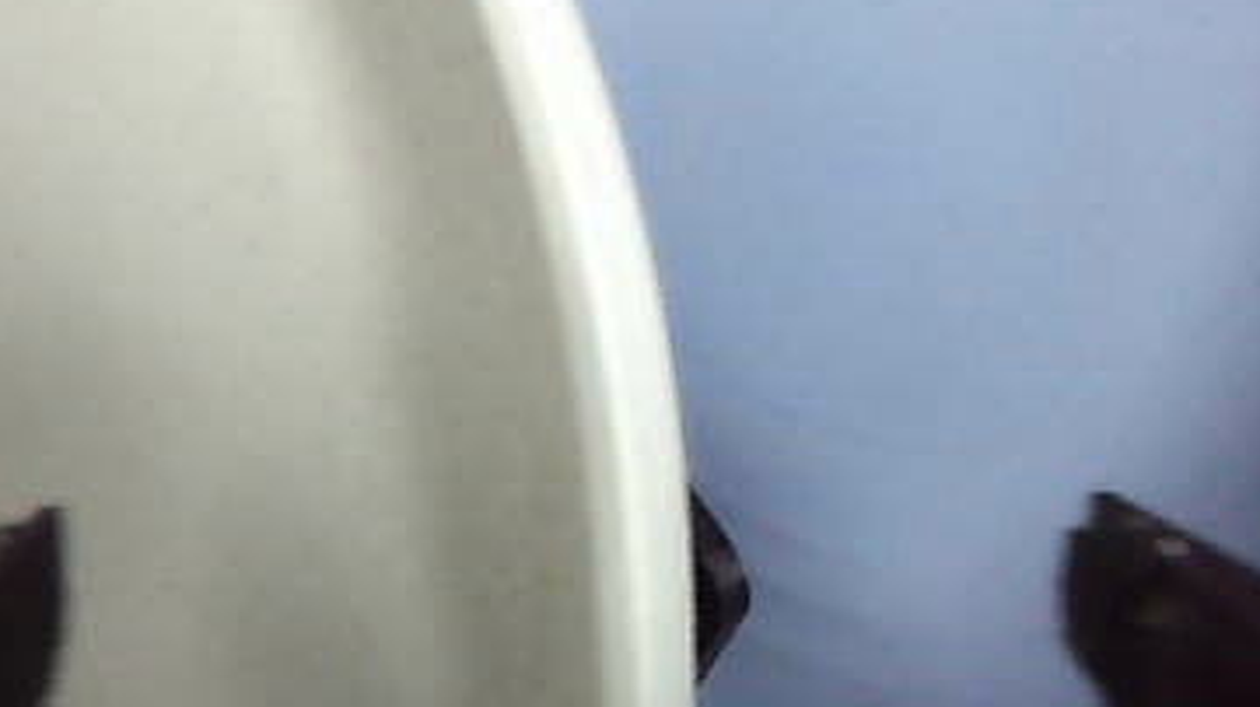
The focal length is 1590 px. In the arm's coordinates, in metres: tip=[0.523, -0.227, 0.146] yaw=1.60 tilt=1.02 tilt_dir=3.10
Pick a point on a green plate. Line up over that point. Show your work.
Green plate: at (19, 271)
Going straight down, the gripper lands at: (571, 554)
Error right in the image: about -0.058 m
Error up in the image: about 0.042 m
Image right, in the arm's axes = (cos(yaw), sin(yaw)) = (cos(1.60), sin(1.60)) = (-0.029, 1.000)
Image up, in the arm's axes = (-sin(yaw), cos(yaw)) = (-1.000, -0.029)
Move = error right * image right + error up * image up = -0.058 * (-0.029, 1.000) + 0.042 * (-1.000, -0.029) = (-0.040, -0.059) m
Target = tip + move = (0.523, -0.227) + (-0.040, -0.059) = (0.483, -0.286) m
Length of the move = sqrt((-0.040)^2 + (-0.059)^2) = 0.071 m
Already lined up (within 0.02 m)? 0.071 >= 0.02, so no
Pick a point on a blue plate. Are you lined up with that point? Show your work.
Blue plate: at (1072, 22)
Going straight down, the gripper lands at: (571, 554)
Error right in the image: about 0.060 m
Error up in the image: about 0.075 m
Image right, in the arm's axes = (cos(yaw), sin(yaw)) = (cos(1.60), sin(1.60)) = (-0.029, 1.000)
Image up, in the arm's axes = (-sin(yaw), cos(yaw)) = (-1.000, -0.029)
Move = error right * image right + error up * image up = 0.060 * (-0.029, 1.000) + 0.075 * (-1.000, -0.029) = (-0.077, 0.058) m
Target = tip + move = (0.523, -0.227) + (-0.077, 0.058) = (0.446, -0.169) m
Length of the move = sqrt((-0.077)^2 + 0.058^2) = 0.096 m
Lined up (within 0.02 m)? 0.096 >= 0.02, so no
